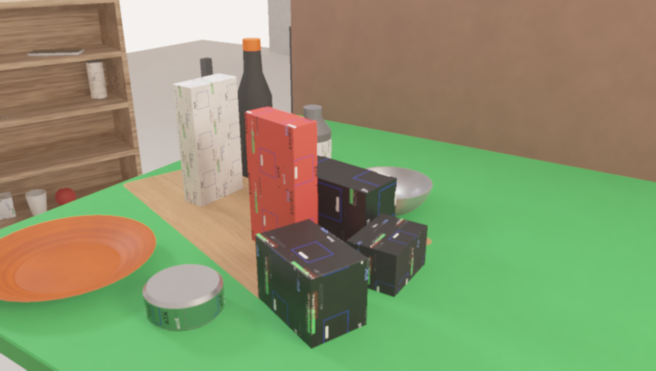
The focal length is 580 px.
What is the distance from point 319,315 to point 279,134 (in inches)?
8.79

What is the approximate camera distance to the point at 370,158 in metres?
1.088

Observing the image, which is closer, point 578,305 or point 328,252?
point 328,252

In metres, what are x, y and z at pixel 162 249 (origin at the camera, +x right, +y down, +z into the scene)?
(-0.219, 0.084, 0.763)

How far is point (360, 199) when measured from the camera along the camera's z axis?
717 mm

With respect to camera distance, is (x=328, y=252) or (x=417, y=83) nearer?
(x=328, y=252)

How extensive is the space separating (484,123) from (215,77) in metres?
0.532

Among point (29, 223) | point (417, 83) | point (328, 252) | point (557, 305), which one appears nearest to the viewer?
point (328, 252)

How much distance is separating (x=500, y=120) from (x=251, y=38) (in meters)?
0.492

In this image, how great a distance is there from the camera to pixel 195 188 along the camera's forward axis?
877 millimetres

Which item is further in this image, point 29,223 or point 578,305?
point 29,223

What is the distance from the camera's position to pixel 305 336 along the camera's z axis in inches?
22.77

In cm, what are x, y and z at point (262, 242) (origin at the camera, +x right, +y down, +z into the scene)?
(-6.9, 6.0, 61.4)

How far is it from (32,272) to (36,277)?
15mm

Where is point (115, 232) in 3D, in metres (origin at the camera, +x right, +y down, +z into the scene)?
(-0.287, 0.063, 0.780)

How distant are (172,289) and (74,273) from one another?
0.546 feet

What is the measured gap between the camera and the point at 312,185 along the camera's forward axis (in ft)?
2.315

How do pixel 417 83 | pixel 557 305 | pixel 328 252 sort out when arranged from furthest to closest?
pixel 417 83 → pixel 557 305 → pixel 328 252

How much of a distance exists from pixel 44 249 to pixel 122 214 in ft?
0.432

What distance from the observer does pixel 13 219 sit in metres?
1.943

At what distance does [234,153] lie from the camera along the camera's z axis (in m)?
0.914

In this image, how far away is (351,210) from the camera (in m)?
0.734

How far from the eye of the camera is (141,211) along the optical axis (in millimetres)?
870
